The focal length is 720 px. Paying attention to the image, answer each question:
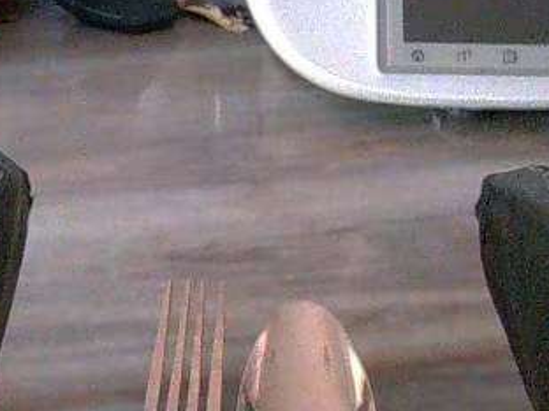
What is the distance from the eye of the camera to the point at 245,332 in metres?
0.250

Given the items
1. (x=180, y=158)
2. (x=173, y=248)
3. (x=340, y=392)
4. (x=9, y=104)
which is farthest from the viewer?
(x=9, y=104)

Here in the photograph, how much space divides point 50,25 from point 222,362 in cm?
41.7

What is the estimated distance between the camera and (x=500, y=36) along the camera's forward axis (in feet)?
1.296

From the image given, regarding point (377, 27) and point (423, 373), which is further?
point (377, 27)

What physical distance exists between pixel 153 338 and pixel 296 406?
63 millimetres

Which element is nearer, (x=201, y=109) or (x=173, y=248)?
(x=173, y=248)

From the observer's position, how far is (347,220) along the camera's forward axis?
12.68 inches

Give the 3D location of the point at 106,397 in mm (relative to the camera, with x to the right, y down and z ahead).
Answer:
(-52, 59, 219)

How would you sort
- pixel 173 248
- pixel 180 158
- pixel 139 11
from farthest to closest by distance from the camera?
pixel 139 11
pixel 180 158
pixel 173 248

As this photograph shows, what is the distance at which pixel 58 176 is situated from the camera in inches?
13.72

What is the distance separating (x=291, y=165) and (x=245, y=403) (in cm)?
17.3

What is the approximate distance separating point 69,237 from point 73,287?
0.038m

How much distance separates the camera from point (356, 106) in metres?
0.434

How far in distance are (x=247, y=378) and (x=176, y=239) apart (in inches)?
3.84

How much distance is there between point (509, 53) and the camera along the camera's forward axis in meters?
0.393

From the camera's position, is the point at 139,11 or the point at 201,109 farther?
the point at 139,11

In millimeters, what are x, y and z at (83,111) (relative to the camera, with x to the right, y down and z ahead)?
(-114, -57, 418)

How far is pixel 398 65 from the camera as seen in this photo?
1.284 ft

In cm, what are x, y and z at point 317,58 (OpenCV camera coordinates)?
(2.3, -8.1, 39.2)

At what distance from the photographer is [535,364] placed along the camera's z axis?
9.1cm

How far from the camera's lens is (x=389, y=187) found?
13.75 inches
